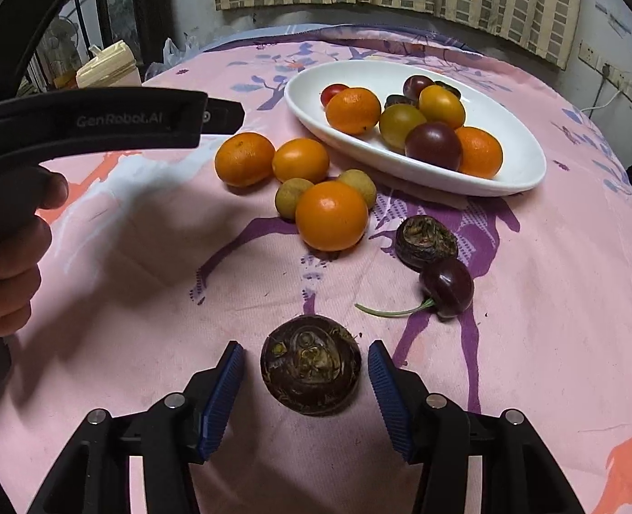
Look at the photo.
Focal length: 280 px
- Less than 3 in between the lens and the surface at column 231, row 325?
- nope
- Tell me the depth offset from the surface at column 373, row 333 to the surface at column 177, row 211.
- 2.0 in
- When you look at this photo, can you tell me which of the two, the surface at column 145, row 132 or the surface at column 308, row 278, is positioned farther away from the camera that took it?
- the surface at column 308, row 278
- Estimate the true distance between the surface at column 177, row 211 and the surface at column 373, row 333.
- 6.0 in
